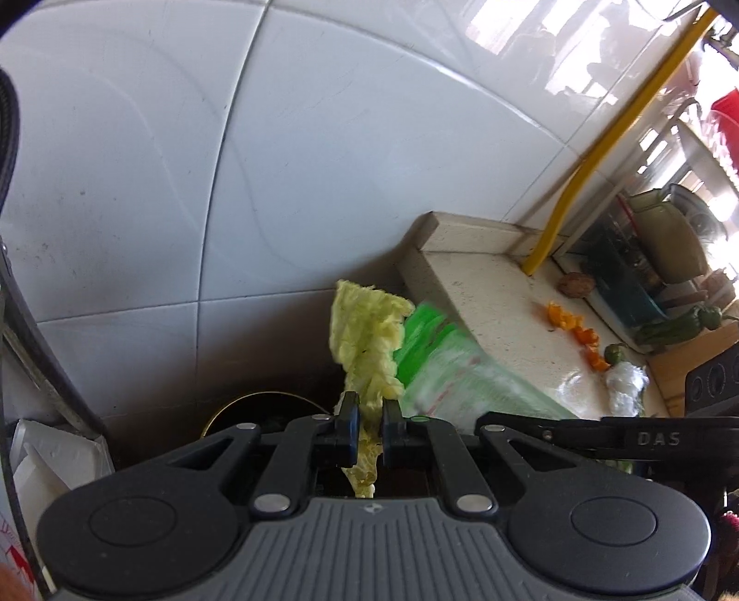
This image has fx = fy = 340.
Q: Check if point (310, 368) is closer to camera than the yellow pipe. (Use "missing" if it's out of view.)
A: No.
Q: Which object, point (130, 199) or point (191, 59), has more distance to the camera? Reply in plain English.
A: Point (130, 199) sits farther back.
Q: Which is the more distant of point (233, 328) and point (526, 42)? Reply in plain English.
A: I think point (233, 328).
